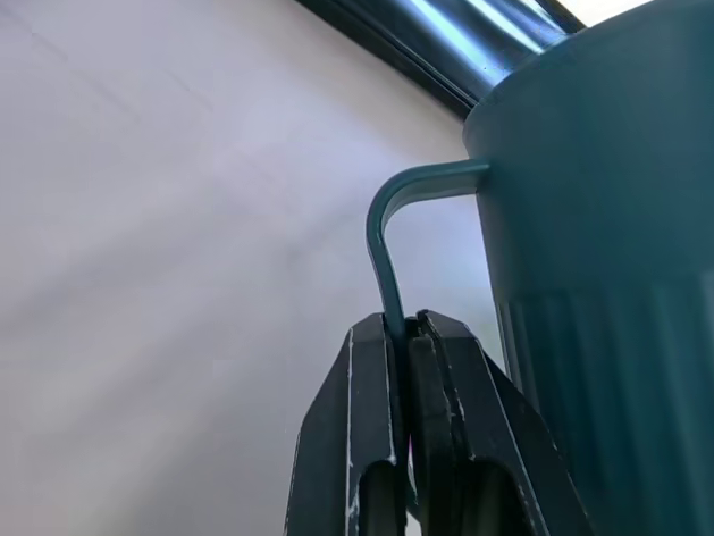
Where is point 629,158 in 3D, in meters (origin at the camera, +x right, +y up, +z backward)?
(0.049, 0.020, -0.080)

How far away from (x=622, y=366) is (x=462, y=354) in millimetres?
28

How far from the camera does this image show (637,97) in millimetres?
80

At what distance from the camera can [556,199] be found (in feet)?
0.286

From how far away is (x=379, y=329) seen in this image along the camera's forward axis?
0.082 m

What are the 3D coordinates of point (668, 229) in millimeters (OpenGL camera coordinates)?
(53, 7, -76)

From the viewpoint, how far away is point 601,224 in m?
0.082

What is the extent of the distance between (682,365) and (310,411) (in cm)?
6.0

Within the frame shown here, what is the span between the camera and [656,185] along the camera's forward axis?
0.257ft

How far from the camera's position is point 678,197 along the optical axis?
0.077 metres

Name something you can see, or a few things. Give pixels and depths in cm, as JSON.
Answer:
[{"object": "dark teal cup", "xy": [610, 224], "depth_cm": 8.1}]

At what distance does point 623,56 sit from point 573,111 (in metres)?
0.012

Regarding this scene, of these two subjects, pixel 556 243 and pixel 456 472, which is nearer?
pixel 456 472

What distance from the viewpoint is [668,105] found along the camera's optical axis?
79 mm

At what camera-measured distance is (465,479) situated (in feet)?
0.199
